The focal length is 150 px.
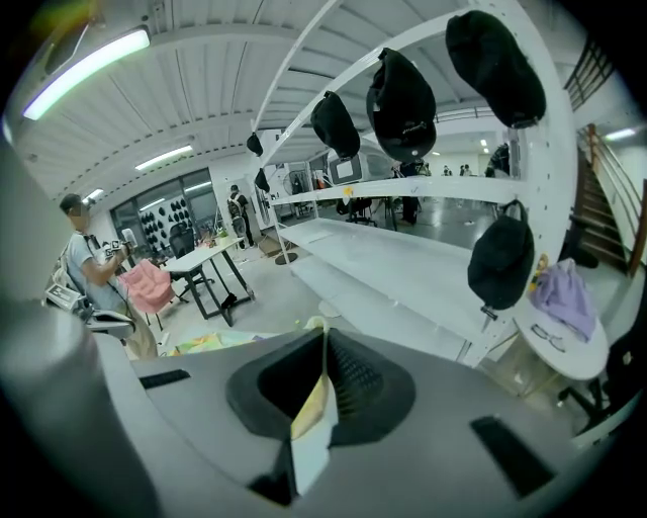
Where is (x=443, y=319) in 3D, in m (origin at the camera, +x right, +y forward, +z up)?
(0.409, 0.429, -0.222)

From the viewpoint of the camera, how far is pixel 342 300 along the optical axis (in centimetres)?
121.4

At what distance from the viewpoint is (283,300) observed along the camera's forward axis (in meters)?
1.613

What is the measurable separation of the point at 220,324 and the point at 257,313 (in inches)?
17.42

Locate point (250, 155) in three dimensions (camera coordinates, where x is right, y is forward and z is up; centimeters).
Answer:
(-223.9, 381.9, 298.5)

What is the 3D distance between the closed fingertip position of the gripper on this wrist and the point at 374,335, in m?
0.941

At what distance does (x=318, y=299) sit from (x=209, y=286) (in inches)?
42.08

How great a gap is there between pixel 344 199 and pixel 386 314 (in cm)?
171.6

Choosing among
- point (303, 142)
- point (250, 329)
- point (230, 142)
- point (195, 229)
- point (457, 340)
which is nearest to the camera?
point (457, 340)

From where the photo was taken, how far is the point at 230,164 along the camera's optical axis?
3586mm

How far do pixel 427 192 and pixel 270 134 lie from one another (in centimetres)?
546.1

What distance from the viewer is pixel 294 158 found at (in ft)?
4.853

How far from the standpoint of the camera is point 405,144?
30.7 cm

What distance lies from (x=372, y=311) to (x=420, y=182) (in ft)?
3.055

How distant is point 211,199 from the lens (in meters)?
3.716

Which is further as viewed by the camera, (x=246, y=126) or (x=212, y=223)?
(x=212, y=223)

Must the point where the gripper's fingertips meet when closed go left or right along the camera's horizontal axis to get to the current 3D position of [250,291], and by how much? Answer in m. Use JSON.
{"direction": "left", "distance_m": 0.846}

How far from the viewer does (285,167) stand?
4.464 metres

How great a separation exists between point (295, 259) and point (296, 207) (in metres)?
2.880

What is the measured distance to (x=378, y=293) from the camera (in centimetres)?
119.7

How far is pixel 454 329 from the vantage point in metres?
0.391

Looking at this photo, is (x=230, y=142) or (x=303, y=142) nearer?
(x=303, y=142)

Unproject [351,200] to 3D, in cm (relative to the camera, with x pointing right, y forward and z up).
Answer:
(37.1, 208.8, 77.4)

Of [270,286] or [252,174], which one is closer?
[270,286]

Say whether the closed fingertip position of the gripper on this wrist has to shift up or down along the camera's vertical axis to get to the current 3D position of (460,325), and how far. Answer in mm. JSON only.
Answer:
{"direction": "down", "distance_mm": 177}

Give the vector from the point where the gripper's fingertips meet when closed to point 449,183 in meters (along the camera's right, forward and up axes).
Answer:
(0.300, 0.175, 0.222)

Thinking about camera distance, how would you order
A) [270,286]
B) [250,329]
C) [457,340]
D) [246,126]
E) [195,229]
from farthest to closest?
[195,229], [246,126], [270,286], [250,329], [457,340]
